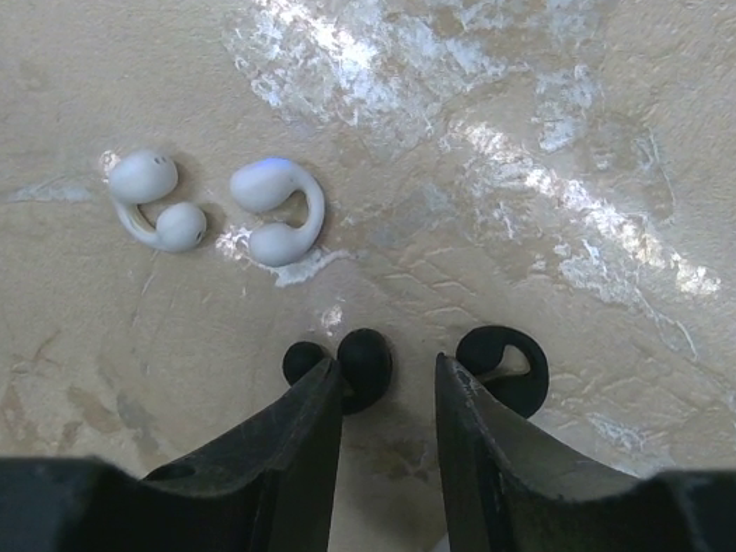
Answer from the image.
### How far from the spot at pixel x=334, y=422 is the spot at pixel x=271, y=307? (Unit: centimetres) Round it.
Roughly 4 cm.

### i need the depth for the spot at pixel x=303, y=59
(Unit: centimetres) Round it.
Roughly 15 cm.

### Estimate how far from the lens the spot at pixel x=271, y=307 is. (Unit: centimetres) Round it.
Roughly 16 cm.

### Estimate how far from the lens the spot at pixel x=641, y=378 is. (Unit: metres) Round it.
Roughly 0.14 m.

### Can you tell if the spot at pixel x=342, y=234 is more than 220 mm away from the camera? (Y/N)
N.

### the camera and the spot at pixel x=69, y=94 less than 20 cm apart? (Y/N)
Y.

